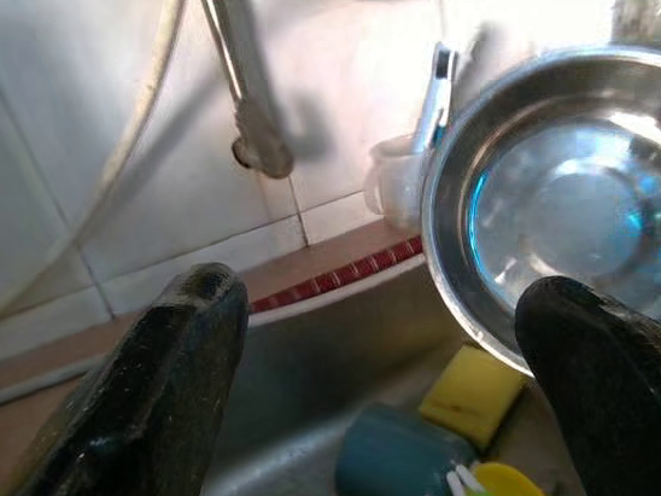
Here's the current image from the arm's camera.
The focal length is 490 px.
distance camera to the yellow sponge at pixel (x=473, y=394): 43.9 cm
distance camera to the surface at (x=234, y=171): 43.4 cm
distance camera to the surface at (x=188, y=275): 9.4 cm
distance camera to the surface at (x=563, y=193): 20.1 cm
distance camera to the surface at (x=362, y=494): 35.4 cm
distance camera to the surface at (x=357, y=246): 46.6 cm
